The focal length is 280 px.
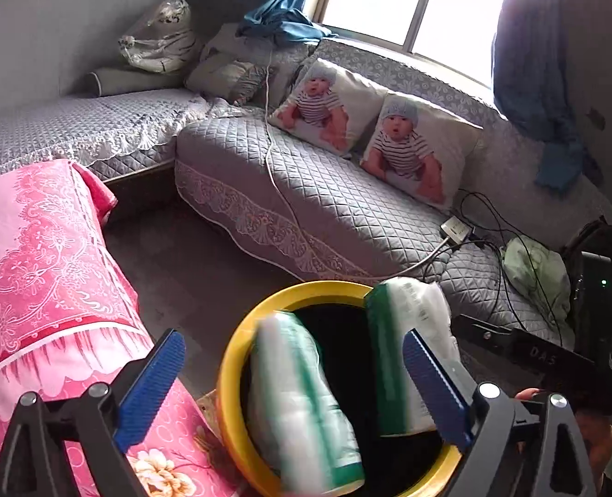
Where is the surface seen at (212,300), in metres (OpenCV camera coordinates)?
(-0.310, 0.173, 0.895)

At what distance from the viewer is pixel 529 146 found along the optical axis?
847 millimetres

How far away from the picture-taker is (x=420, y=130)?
904 millimetres

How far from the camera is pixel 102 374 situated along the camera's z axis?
15.8cm

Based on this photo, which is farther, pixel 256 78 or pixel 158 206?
pixel 256 78

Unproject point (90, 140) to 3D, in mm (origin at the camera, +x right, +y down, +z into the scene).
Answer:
(-696, -356, 677)

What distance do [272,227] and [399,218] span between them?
357 mm

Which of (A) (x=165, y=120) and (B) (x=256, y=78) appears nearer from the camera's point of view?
(A) (x=165, y=120)

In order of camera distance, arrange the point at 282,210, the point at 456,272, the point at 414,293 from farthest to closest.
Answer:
the point at 282,210 > the point at 456,272 > the point at 414,293

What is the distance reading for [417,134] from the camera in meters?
0.909

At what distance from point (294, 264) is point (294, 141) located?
49.7 centimetres

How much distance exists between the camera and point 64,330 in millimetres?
163

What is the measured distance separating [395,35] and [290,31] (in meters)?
0.673

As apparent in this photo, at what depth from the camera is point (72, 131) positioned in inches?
26.73

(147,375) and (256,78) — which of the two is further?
(256,78)

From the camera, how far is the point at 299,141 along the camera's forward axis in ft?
3.384

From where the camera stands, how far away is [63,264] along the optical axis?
211 mm

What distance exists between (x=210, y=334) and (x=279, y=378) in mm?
686

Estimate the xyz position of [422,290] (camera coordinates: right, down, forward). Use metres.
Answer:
(0.120, 0.043, 0.274)

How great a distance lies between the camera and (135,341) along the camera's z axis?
0.224m

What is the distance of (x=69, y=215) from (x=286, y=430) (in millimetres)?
357

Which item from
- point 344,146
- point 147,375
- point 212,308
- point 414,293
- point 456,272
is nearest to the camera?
point 147,375

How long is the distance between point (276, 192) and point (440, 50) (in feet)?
4.741
